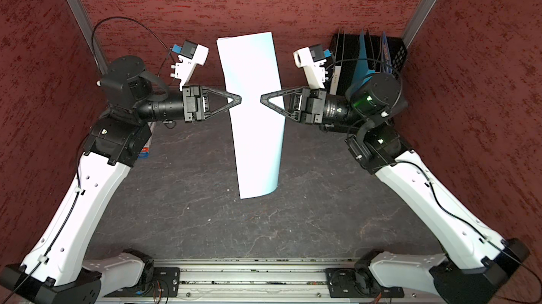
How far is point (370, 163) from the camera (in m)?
0.490
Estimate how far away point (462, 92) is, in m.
0.807
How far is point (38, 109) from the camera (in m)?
0.785
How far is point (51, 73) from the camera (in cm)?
83.7
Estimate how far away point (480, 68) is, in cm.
75.0
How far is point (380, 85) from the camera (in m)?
0.440
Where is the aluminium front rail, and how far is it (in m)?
(208, 291), 0.744 m
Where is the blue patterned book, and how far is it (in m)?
(386, 58), 0.911 m
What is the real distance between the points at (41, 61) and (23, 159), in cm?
28.2
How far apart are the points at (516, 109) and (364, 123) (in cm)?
48.9
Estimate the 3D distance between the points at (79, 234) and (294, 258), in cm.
62.8
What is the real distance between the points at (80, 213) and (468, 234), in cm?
56.7
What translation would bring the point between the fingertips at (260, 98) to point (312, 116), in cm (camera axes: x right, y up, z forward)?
8.6, -3.1, -3.8
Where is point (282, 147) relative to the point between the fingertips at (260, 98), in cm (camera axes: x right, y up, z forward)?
4.5, -9.2, 1.9
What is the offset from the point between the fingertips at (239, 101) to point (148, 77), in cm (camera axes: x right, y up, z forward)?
-14.1, 3.3, -9.2
